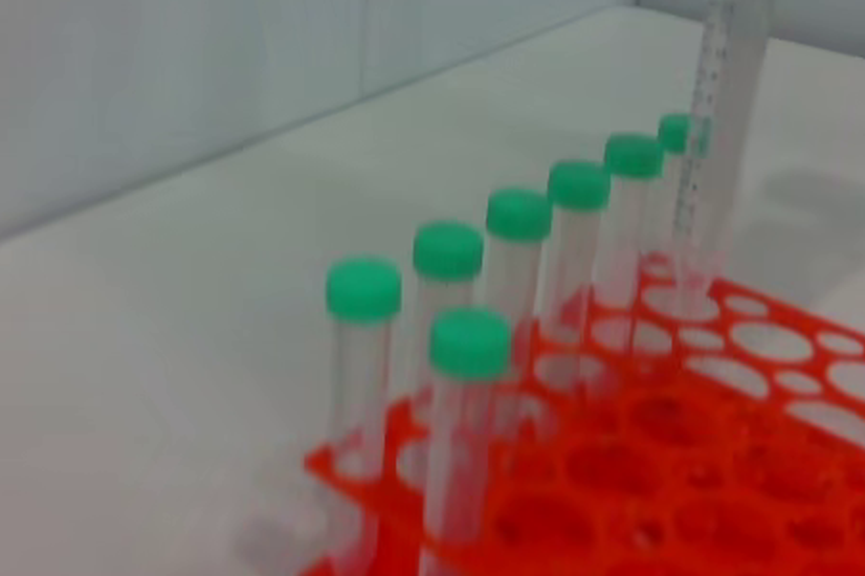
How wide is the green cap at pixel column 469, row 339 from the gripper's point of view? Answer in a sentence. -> For the green cap at pixel column 469, row 339, the width is 2.0 centimeters.
